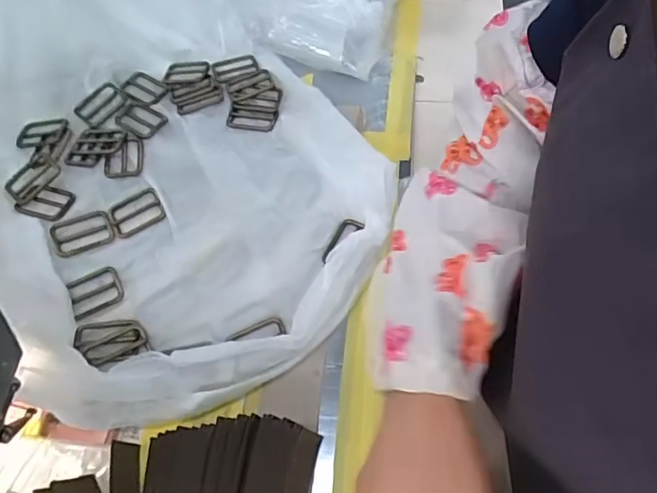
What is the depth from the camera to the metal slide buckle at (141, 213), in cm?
42.6
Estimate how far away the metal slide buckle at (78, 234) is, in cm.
41.7
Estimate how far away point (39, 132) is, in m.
0.46
